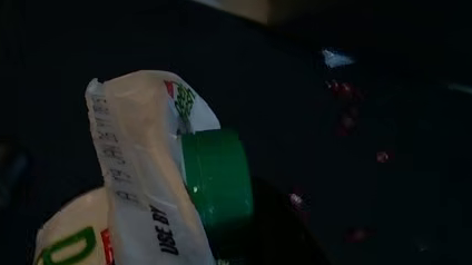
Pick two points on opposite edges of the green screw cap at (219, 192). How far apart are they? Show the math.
Physical size: about 2.5 cm
Endpoints: (209, 130), (230, 255)
Size in the image = sqrt((230 - 209)^2 + (255 - 130)^2) = 127 px
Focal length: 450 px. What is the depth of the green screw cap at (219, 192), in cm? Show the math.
Depth = focal length * physical size / size in the image = 450 * 2.5 / 127 = 8.9 cm
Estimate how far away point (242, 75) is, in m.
0.689
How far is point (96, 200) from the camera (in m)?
0.114
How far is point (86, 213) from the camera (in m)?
0.115
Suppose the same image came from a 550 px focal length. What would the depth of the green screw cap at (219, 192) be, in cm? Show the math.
Depth = focal length * physical size / size in the image = 550 * 2.5 / 127 = 10.8 cm
